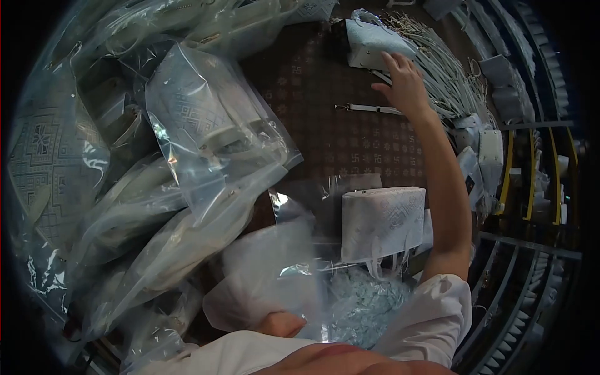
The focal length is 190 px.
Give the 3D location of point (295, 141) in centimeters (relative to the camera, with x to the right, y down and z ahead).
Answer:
(-0.7, -9.6, 38.6)

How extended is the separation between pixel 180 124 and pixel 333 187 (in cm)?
31.0

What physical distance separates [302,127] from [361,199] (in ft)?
0.620

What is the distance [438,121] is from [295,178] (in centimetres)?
28.8

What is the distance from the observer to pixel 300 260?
1.146 ft

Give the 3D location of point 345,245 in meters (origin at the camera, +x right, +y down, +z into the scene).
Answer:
(0.090, 0.113, 0.358)

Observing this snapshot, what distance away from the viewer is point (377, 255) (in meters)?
0.347

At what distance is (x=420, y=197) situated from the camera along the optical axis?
0.343 m

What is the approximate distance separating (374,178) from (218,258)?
383mm

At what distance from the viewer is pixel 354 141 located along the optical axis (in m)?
0.416

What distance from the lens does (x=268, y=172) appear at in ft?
0.615

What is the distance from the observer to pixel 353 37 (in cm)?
32.4

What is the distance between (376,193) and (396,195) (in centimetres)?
4.3

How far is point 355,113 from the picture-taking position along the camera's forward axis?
0.410 meters

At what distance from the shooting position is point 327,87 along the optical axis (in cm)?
39.4

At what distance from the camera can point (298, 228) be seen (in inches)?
13.57

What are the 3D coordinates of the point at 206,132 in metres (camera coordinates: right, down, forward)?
(-0.094, -0.056, 0.173)
